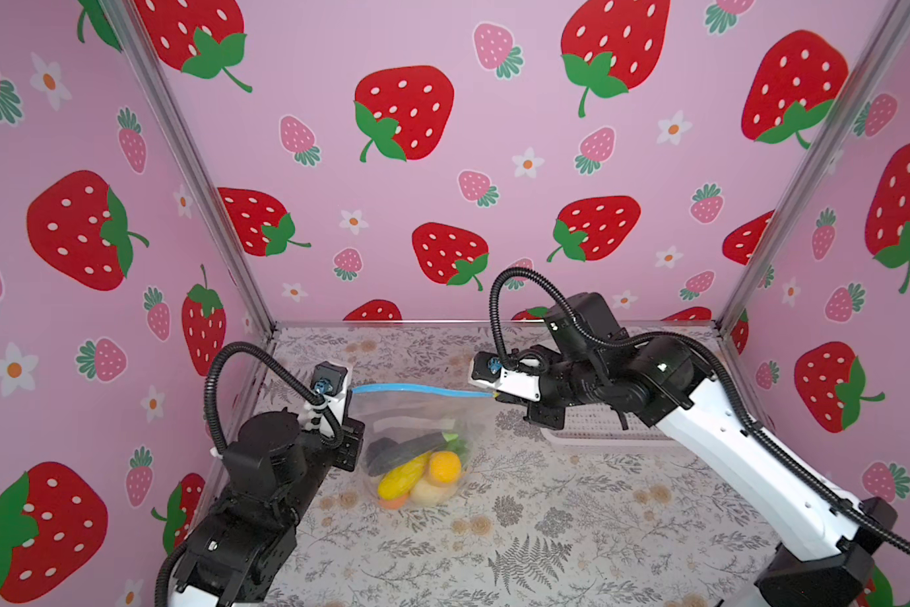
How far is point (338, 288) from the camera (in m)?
1.176
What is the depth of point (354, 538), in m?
0.892
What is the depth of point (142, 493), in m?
0.810
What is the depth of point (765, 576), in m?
0.478
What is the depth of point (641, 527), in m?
0.905
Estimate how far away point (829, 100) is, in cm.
86.6
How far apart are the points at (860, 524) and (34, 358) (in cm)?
92.5
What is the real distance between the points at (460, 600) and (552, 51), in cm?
94.1
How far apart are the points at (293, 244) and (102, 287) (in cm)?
43.0
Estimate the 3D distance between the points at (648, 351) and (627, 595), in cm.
54.0
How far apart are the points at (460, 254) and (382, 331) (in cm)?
28.8
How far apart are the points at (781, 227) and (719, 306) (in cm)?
25.6
